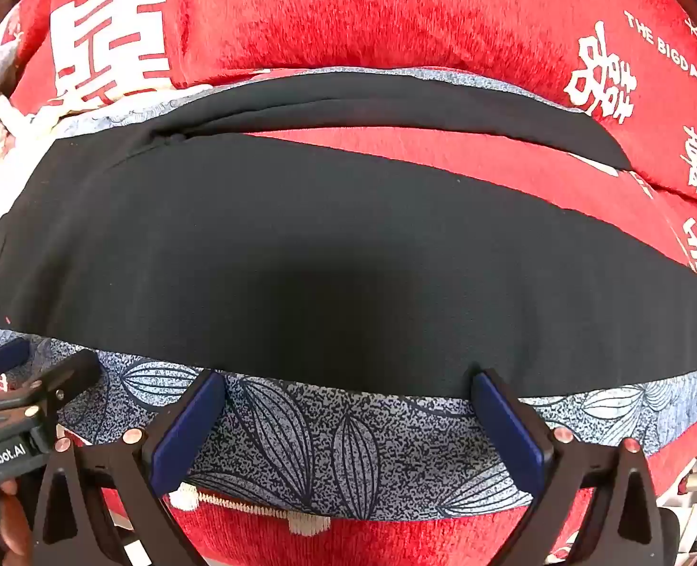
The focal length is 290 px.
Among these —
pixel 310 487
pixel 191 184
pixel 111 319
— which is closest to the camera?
pixel 310 487

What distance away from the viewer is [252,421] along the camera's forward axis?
0.110 meters

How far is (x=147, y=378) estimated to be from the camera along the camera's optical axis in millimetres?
113

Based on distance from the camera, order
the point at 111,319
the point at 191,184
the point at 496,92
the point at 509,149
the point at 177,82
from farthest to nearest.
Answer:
the point at 177,82, the point at 496,92, the point at 509,149, the point at 191,184, the point at 111,319

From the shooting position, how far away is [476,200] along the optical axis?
16.1 centimetres

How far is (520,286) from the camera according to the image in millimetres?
136

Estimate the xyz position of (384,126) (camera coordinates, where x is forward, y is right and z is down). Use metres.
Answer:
(0.220, 0.030, -0.131)

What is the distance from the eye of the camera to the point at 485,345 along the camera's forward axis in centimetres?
12.3

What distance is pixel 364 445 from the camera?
4.20 inches

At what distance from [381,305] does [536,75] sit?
41.0 centimetres

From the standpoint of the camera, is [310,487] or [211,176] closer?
[310,487]

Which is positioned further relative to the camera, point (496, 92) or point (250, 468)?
point (496, 92)

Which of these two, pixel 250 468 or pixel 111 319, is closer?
pixel 250 468

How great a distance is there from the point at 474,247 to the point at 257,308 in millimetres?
114

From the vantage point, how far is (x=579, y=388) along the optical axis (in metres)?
0.111

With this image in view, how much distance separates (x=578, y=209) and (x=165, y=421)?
0.286m

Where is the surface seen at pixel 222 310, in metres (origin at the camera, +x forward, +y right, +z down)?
(0.128, -0.059, 0.013)

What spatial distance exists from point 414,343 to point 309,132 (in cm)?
17.7

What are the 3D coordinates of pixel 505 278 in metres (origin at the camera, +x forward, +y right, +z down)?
(0.138, 0.082, -0.003)

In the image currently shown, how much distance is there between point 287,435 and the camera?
108 mm

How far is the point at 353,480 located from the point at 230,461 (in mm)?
53

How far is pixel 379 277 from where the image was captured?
0.137m

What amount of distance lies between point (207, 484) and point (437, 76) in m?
0.439
